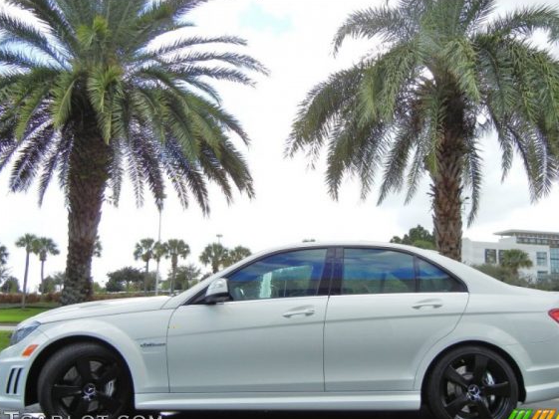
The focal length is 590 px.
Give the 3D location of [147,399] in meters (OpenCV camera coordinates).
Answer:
(-1.05, 1.52, 4.73)

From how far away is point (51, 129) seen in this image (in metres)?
14.6

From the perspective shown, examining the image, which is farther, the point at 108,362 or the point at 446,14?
the point at 446,14

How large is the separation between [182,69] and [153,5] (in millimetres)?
1553

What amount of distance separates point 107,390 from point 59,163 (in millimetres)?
11467

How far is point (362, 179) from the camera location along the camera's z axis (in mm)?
14046

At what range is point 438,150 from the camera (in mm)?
12096

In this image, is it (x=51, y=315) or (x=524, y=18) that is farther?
(x=524, y=18)

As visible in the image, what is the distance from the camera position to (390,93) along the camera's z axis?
10.8 metres

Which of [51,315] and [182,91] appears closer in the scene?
[51,315]

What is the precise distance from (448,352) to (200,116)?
8.99m

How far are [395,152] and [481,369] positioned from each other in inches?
401

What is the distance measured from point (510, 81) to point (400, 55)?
2054mm

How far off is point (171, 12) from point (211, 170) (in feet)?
12.3

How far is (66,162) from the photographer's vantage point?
1468 centimetres

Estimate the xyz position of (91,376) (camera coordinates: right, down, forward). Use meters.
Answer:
(-1.51, 1.35, 4.77)

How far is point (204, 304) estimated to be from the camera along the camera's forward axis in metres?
4.91

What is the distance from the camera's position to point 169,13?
12816 mm

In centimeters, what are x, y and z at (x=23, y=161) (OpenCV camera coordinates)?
(-648, -121, 1510)

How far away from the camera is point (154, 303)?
16.4 ft

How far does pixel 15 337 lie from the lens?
4992 mm
